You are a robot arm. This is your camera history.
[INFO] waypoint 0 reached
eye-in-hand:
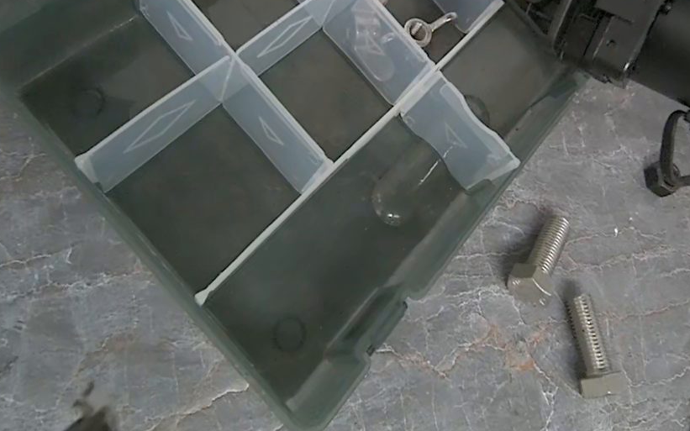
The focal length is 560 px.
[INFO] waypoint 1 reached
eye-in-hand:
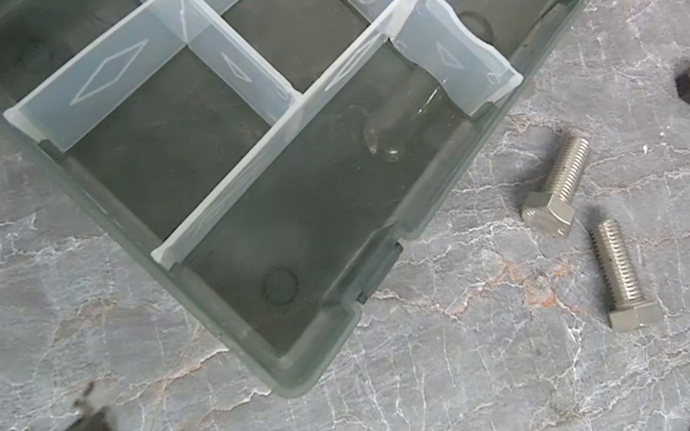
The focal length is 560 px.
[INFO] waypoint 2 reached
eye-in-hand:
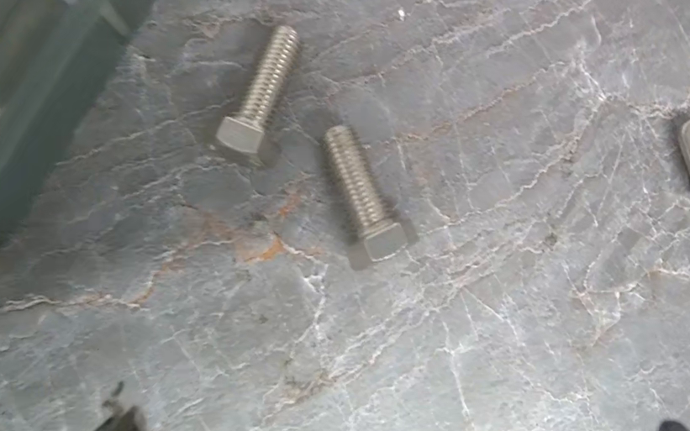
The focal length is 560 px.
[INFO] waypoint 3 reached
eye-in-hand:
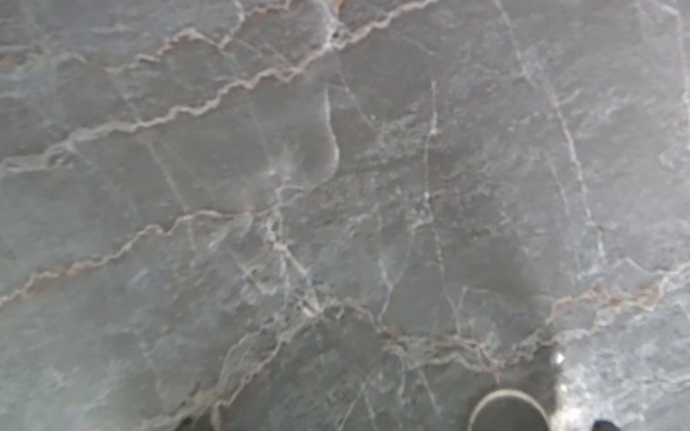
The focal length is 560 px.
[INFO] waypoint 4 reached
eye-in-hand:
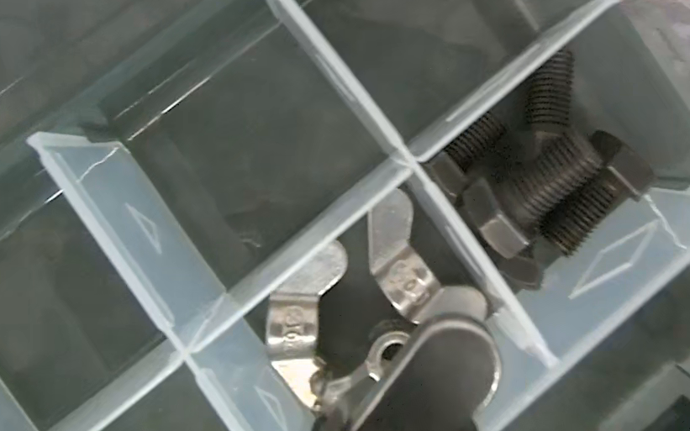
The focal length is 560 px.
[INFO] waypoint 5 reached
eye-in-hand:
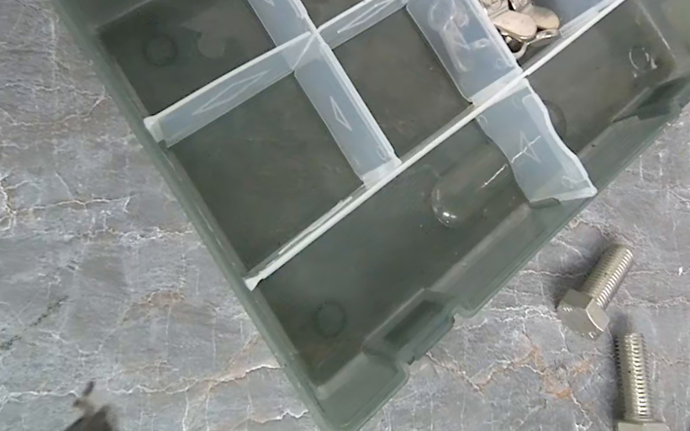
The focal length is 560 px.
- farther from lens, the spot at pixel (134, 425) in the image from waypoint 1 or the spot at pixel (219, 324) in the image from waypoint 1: The spot at pixel (134, 425) in the image from waypoint 1.
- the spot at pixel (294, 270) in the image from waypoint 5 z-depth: 272 mm.
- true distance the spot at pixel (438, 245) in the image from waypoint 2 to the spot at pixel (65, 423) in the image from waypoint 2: 143 mm.
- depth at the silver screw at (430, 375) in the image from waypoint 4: 100 mm.
